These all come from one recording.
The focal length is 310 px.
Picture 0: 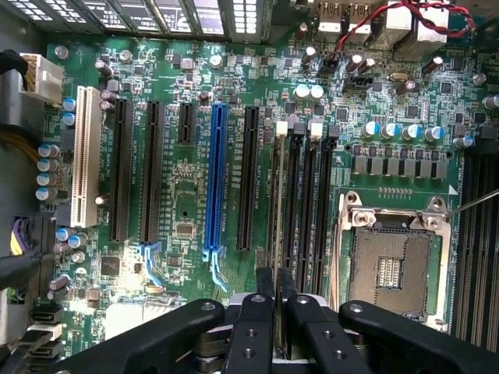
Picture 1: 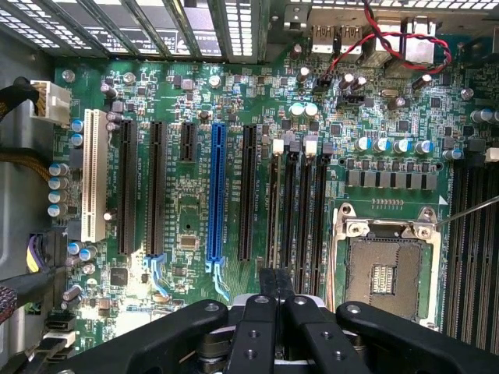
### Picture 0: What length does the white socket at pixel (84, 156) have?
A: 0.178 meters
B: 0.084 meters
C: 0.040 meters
B

